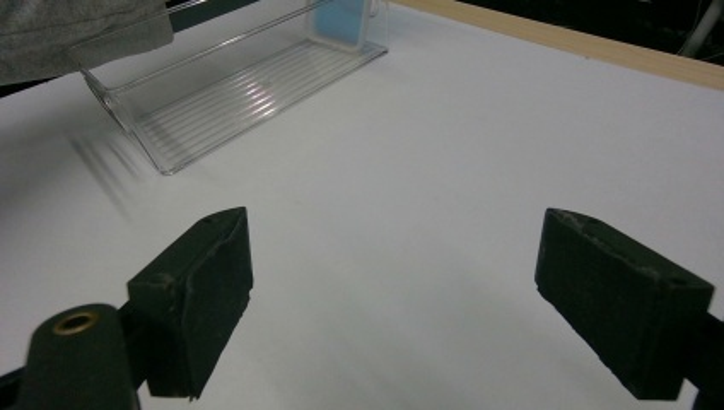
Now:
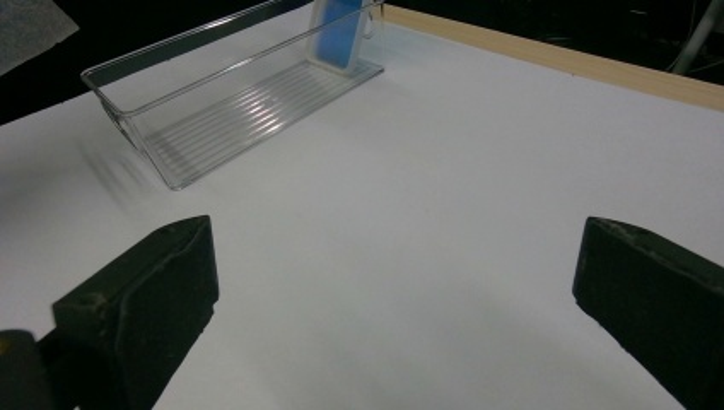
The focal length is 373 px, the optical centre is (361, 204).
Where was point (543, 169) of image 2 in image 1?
[559, 156]
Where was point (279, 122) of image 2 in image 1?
[276, 104]
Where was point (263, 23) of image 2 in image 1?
[261, 0]
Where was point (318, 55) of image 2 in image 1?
[321, 32]
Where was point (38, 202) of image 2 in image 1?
[19, 186]
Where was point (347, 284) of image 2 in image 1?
[351, 276]
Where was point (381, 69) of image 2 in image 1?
[385, 50]
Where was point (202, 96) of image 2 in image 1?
[196, 77]
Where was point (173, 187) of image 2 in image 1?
[164, 171]
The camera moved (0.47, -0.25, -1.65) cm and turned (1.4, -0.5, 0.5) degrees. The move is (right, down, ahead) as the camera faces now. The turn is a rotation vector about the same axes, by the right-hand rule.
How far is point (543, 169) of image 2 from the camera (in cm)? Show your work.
Same point in image 1: (559, 156)
Lens distortion: small
Without the rotation = (559, 156) rotated by (-1.4, 0.5, -0.5) degrees = (562, 163)
Shift in x = 562 - 543 = 19 px
Pixels from centre = 562 - 361 = 201 px
Depth = (focal length × move right - pixels from centre × move ahead) / shift = (373 × 0.47 - 201 × (-1.65)) / 19 = (175.31 - (-331.65)) / 19 = 506.96 / 19 = 26.7 cm
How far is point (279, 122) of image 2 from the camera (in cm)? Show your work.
Same point in image 1: (276, 104)
Lens distortion: small
Without the rotation = (276, 104) rotated by (-1.4, 0.5, -0.5) degrees = (279, 115)
Shift in y = 115 - 122 = -7 px, too small to triangulate
Estimated depth ≈ 34.8 cm
